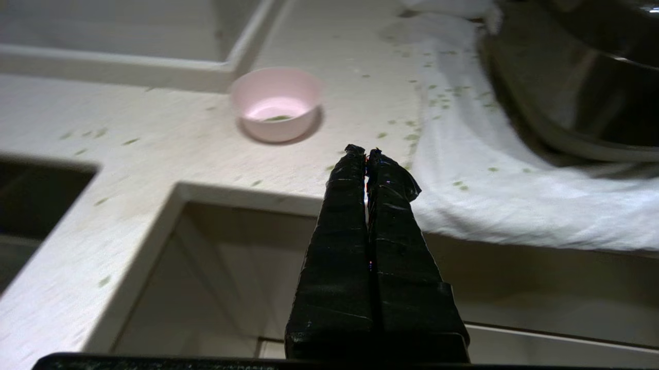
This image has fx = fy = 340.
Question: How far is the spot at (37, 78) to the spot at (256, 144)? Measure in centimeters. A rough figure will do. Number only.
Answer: 39

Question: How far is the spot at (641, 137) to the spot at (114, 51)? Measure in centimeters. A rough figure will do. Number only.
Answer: 67

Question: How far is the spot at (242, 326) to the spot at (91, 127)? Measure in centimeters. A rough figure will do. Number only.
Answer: 54

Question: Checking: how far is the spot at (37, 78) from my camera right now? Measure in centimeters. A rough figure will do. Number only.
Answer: 51

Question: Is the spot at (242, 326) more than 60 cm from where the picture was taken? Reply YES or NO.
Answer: YES.

